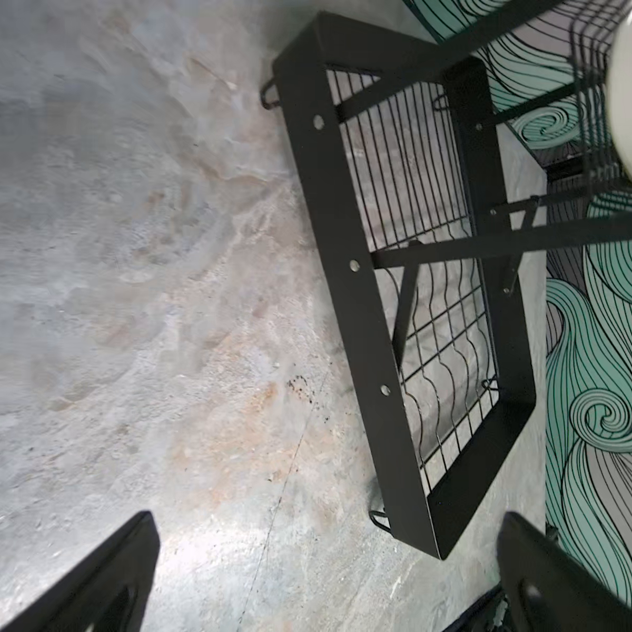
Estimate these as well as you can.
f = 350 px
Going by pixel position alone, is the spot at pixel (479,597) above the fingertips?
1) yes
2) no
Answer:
2
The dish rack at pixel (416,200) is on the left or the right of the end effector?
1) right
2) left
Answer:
1
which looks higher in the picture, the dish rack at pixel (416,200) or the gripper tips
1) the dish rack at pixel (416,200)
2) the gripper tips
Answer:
1
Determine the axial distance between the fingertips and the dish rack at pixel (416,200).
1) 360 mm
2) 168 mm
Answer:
1
